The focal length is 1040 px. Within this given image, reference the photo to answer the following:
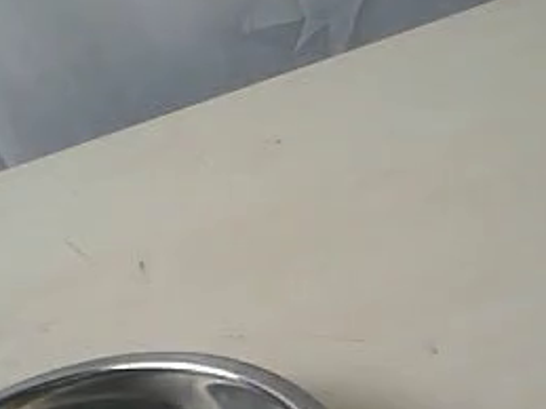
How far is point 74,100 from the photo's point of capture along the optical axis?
80.5 cm

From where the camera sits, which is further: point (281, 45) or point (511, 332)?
point (281, 45)

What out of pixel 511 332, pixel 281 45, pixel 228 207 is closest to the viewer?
pixel 511 332

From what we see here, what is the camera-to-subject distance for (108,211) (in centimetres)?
61.4

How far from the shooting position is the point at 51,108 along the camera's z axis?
80.8cm

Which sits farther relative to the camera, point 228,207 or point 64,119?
point 64,119

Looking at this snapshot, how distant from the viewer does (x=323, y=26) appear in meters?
0.788

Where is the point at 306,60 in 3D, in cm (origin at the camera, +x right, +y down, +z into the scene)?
(2.6, -11.0, 80.0)

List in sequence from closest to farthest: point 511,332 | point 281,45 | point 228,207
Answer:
1. point 511,332
2. point 228,207
3. point 281,45

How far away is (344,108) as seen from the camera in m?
0.637

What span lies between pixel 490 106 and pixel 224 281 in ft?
0.605

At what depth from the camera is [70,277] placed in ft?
1.838

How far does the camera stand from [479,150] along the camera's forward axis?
21.28 inches

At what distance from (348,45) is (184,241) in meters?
0.298

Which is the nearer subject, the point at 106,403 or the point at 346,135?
the point at 106,403

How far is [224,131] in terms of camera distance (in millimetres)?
662

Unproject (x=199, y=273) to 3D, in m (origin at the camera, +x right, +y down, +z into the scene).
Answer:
(-0.037, 0.035, 0.523)

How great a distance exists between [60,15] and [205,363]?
1.473 feet

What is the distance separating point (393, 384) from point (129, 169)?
0.301 m

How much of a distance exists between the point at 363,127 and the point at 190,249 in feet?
0.438

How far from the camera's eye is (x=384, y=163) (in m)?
0.561

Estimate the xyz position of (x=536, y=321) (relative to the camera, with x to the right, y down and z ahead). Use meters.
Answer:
(0.105, 0.047, 0.412)

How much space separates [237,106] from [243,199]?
0.130m
